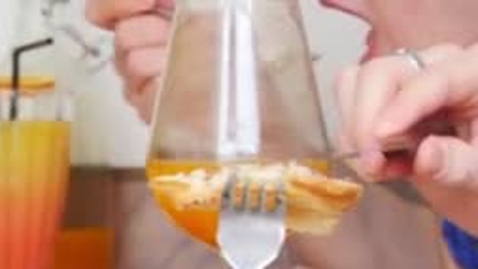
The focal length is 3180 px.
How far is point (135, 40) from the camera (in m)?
1.954
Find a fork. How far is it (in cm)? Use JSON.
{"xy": [248, 262], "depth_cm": 130.3}
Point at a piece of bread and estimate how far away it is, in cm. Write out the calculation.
Pixel: (295, 179)
Edges: (150, 182), (358, 199)
Span in the image = √((358 - 150)² + (199 - 182)²) = 209 px
Real span ≈ 8.6 cm
Depth = focal length · real span / span in the image = 3180 · 8.6 / 209 = 130.9 cm
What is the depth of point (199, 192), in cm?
133.3
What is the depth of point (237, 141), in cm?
130.8
